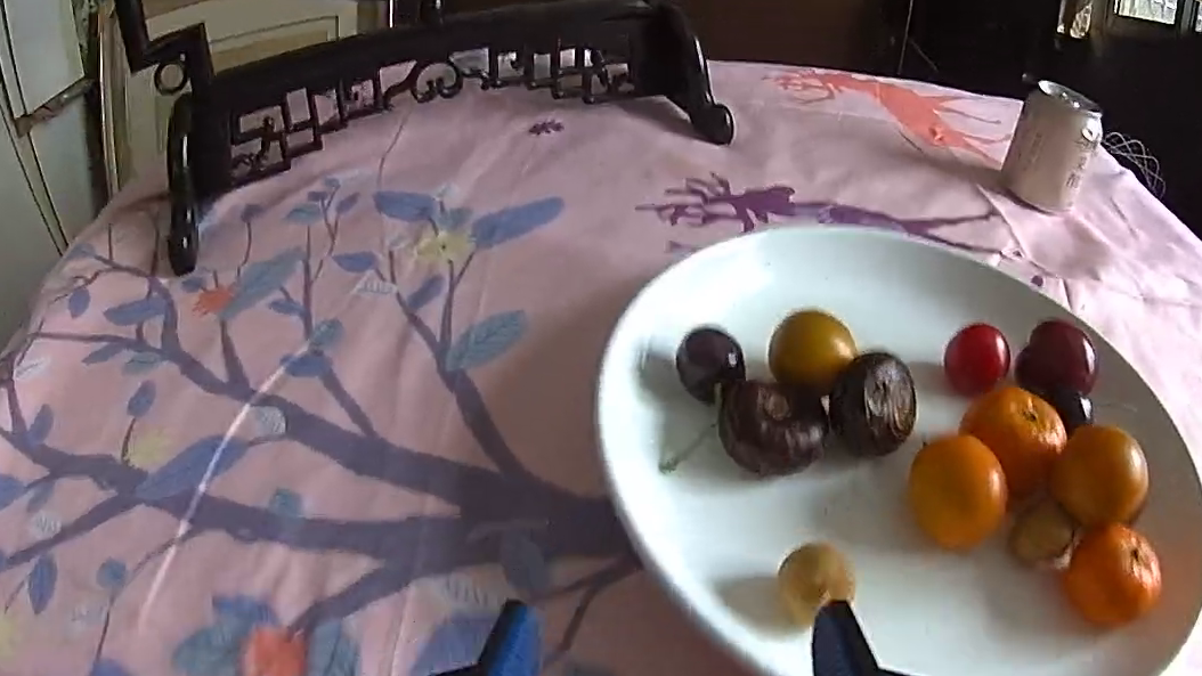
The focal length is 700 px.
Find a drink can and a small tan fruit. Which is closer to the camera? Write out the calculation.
Drink can: at (1053, 147), depth ≈ 42.3 cm
Small tan fruit: at (814, 583), depth ≈ 21.0 cm
Depths: 21.0 < 42.3
Answer: small tan fruit
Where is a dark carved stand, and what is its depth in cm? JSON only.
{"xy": [444, 67], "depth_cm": 42.1}
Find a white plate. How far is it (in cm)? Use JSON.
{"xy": [959, 649], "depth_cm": 21.5}
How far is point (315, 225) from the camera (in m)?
0.367
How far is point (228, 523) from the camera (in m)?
0.231
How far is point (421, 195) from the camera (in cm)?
38.6
